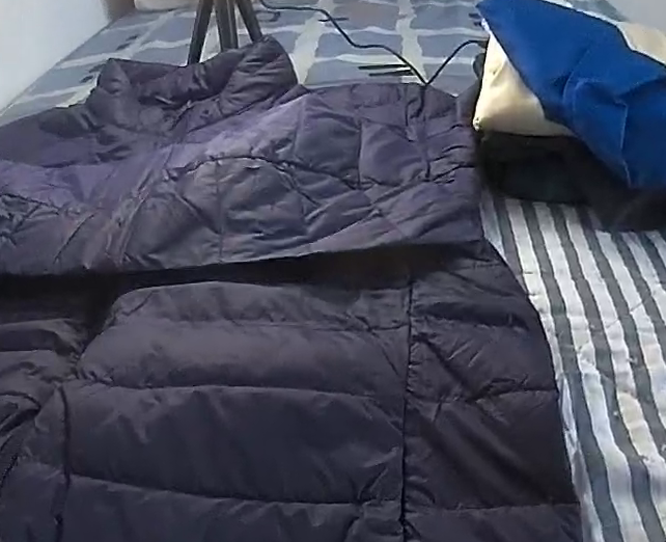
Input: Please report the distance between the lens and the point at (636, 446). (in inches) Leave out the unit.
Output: 12
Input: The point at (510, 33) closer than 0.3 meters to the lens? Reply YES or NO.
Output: NO
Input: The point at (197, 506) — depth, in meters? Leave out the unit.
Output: 0.27
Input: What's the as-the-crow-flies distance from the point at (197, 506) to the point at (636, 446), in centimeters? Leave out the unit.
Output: 23
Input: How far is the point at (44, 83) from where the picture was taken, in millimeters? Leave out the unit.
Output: 851
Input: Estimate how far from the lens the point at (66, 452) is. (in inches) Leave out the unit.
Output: 11
